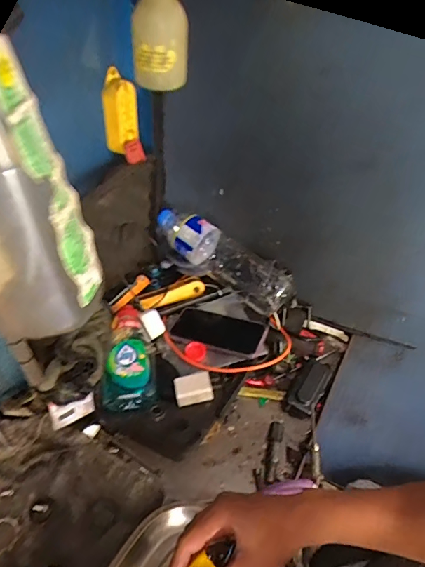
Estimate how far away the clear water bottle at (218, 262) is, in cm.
76.5
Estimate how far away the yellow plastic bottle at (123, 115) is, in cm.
63.2
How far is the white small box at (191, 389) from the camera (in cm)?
60.0
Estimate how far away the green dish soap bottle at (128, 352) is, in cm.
63.0
